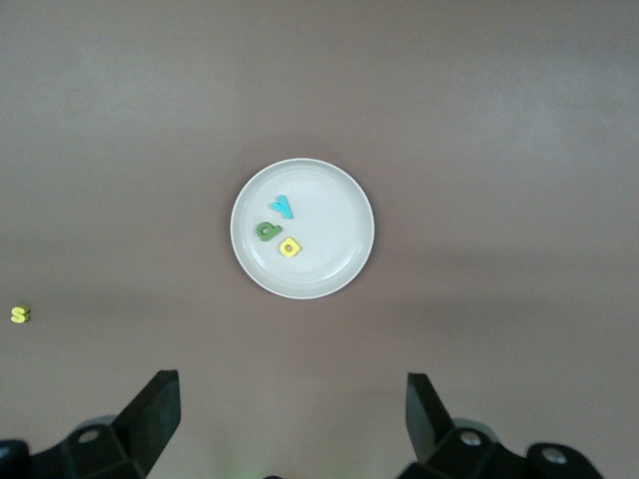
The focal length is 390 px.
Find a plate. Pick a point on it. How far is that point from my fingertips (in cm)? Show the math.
Where the fingertips would meet: pixel (296, 381), depth ≈ 16.4 cm
Plate: pixel (303, 224), depth ≈ 55.4 cm
Forward = object depth - fingertip depth = 55.4 - 16.4 = 39.0 cm
Right of the fingertips ≈ -1.6 cm
Down from the fingertips ≈ -8.4 cm
Total distance = sqrt(forward^2 + right^2 + down^2) = sqrt(39.0^2 + (-1.6)^2 + (-8.4)^2) = 39.9 cm
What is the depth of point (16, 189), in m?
0.536
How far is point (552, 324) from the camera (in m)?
0.600
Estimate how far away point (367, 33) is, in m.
0.508
